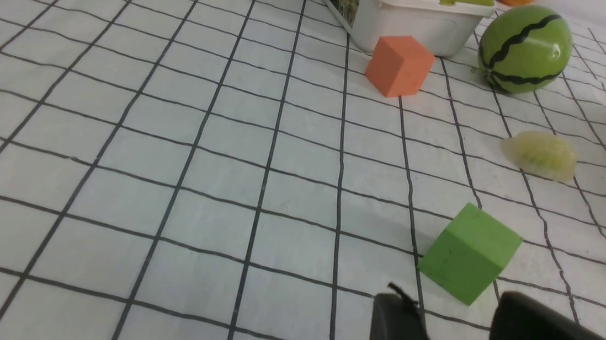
Q: How far away from the viewer does the green dumpling sit?
A: 15.0 in
Q: How far away from the viewer does the green cube sit?
A: 10.3 in
Q: What's the minimum gripper opening that fits around the green dumpling?
A: 1.4 in
